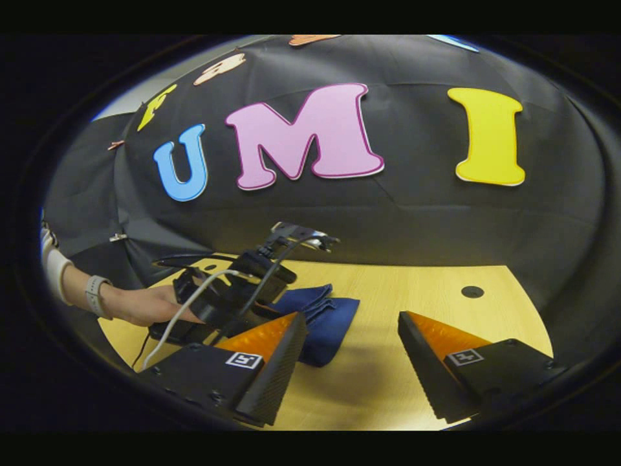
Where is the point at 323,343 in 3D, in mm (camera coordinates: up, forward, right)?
(-220, 314, 14)

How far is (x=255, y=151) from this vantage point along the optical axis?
1.563 ft

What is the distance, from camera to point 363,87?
30.9 centimetres

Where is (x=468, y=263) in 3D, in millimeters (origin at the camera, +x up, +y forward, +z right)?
(-89, 417, 404)

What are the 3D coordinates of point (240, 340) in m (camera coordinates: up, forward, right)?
(-0.073, 0.106, -0.046)

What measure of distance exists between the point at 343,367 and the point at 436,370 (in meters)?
0.264

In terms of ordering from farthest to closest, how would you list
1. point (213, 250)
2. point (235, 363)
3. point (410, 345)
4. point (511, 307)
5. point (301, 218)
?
1. point (213, 250)
2. point (301, 218)
3. point (511, 307)
4. point (410, 345)
5. point (235, 363)

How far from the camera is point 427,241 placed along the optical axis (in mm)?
439

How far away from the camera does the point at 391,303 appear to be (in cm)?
38.8

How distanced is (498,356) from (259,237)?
660 millimetres

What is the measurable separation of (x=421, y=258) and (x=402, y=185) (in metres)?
0.229

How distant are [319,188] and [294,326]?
38.8 centimetres

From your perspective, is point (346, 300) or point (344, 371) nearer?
point (344, 371)

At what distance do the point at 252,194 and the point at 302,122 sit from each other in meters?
0.257

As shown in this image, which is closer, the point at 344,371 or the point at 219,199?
the point at 344,371

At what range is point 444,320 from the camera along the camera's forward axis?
29.4 cm

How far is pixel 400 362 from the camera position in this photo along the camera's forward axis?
24.3cm

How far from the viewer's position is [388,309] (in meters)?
0.373

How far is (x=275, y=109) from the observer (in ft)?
1.329

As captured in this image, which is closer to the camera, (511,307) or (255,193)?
(511,307)

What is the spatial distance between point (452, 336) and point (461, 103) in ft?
1.439

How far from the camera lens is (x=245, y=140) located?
472 mm

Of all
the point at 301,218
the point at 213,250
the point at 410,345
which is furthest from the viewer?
the point at 213,250
